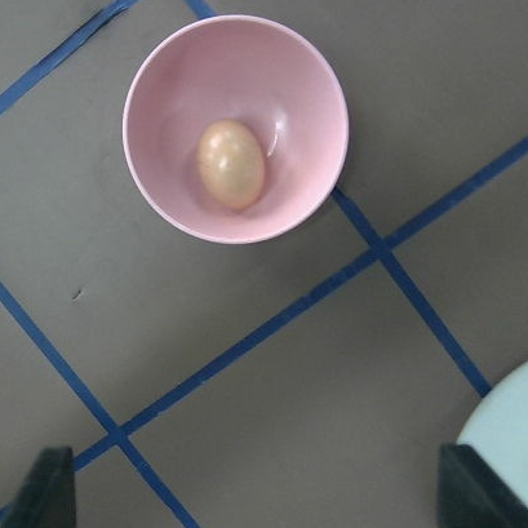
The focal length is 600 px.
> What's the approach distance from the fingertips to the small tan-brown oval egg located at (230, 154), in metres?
I'd say 0.227 metres.
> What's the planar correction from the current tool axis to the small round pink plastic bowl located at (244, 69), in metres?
It's 0.012 metres to the right and 0.148 metres up.
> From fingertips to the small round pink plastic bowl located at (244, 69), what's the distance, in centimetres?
That's about 28.6 centimetres.
